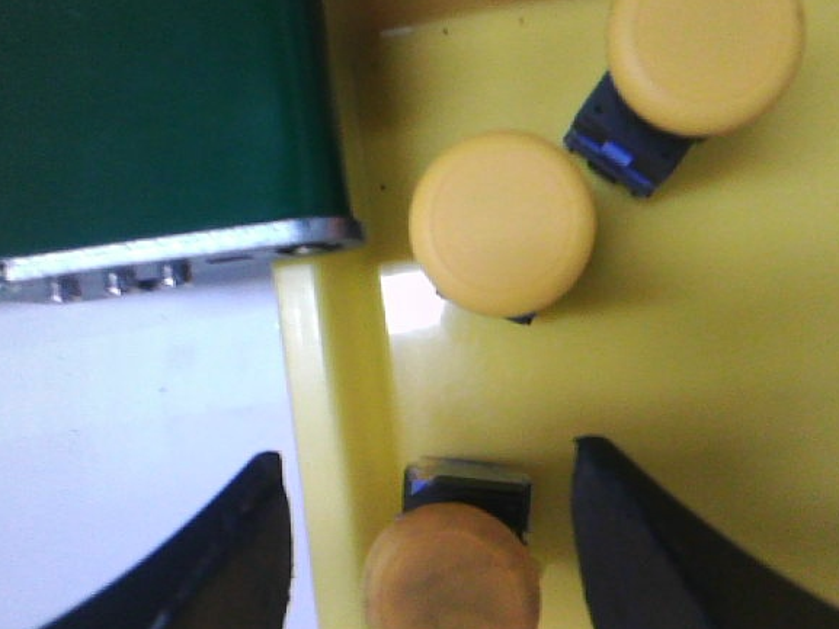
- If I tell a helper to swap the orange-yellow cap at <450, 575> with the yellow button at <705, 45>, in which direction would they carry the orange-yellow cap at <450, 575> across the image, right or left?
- Right.
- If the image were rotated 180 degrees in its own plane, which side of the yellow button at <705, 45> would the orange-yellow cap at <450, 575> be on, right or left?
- Right.
